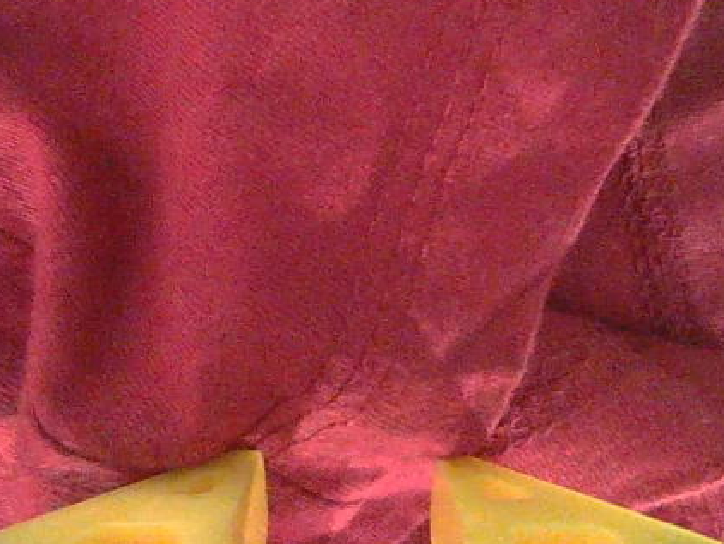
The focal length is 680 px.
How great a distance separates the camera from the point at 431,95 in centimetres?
7.4

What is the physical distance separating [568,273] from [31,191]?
6.8 cm

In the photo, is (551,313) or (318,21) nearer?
(318,21)

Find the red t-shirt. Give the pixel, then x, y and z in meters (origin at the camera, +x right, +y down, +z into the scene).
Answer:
(314, 119), at (-0.005, -0.017, 0.075)

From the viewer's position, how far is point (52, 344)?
7.9cm

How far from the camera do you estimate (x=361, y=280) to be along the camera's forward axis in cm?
8.0

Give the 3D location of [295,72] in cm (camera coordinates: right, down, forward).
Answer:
(-0.7, -2.2, 7.3)

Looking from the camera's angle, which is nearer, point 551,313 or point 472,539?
point 472,539

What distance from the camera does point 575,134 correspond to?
77mm

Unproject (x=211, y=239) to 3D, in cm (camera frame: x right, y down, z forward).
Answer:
(-1.7, -0.4, 7.7)

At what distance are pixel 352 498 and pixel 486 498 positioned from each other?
0.85 inches

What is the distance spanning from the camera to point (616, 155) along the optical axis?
0.079m

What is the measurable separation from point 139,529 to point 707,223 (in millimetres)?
78

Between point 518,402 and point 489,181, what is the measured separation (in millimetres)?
30

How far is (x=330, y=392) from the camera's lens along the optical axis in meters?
0.081

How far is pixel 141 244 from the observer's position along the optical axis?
0.079m

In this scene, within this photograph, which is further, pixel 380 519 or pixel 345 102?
pixel 380 519

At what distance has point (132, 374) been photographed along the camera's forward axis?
7.9 cm
